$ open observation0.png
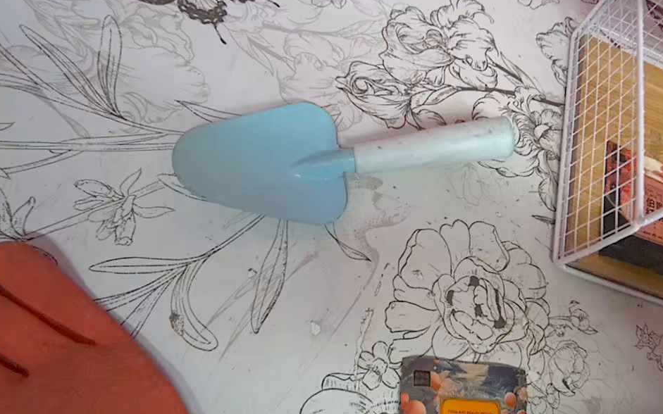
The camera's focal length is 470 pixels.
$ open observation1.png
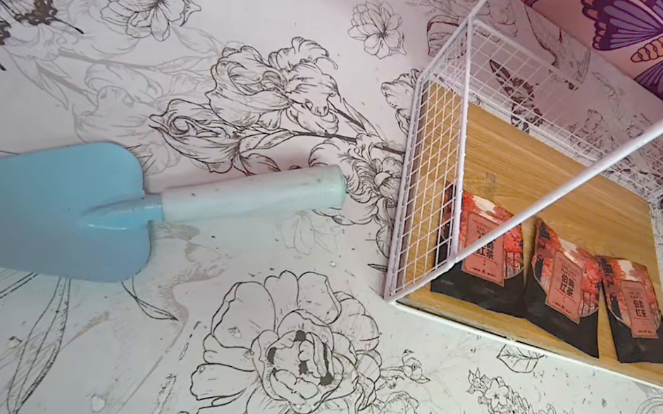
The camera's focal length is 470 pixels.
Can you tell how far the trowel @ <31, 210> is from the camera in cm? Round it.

Around 27 cm.

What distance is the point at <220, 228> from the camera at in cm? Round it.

Around 31 cm.

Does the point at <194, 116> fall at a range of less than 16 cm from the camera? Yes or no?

No.

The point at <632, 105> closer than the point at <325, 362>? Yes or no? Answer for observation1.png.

No.

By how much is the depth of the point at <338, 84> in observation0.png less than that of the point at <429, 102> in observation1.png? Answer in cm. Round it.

7 cm.

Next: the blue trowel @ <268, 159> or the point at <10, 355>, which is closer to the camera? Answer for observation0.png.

The point at <10, 355>.

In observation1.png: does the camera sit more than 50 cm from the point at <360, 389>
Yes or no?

No.

